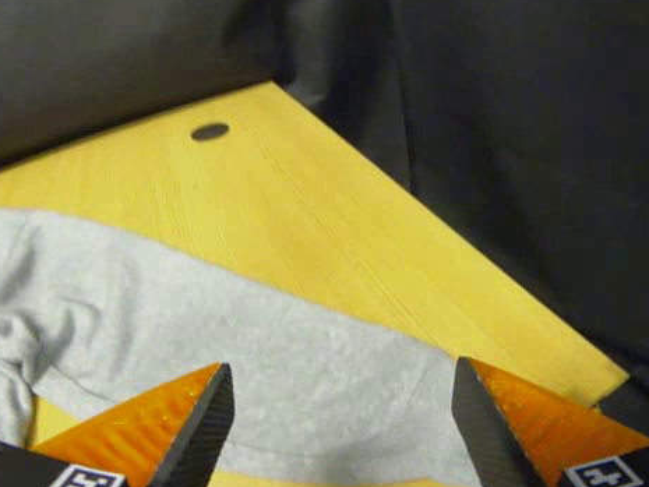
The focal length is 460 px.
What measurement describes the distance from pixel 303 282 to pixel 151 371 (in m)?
0.15

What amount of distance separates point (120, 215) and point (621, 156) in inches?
30.96

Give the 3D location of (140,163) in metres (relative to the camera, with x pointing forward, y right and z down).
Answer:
(0.593, -0.263, -0.121)

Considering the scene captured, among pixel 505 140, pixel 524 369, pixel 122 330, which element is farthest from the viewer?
pixel 505 140

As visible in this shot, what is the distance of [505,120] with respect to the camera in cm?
81.6

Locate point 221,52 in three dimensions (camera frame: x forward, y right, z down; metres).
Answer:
(0.734, -0.192, -0.388)

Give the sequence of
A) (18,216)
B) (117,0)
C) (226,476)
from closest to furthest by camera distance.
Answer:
(226,476), (18,216), (117,0)

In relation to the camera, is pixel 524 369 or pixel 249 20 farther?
pixel 249 20

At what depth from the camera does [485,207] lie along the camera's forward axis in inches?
39.17

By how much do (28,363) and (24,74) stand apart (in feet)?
1.85

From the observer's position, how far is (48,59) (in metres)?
0.58

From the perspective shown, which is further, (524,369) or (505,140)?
(505,140)

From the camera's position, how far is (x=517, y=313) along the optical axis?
33.2cm

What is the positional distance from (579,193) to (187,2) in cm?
83.2

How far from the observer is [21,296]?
1.214 feet

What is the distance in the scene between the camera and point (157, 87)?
710 mm

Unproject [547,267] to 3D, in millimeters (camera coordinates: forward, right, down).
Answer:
(929, 501, 75)

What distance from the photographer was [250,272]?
1.325 ft

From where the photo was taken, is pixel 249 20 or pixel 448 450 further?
pixel 249 20

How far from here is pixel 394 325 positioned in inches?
13.40

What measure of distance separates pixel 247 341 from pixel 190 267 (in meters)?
0.10

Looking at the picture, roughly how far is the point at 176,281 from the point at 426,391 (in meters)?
0.23

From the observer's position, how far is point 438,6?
772 millimetres
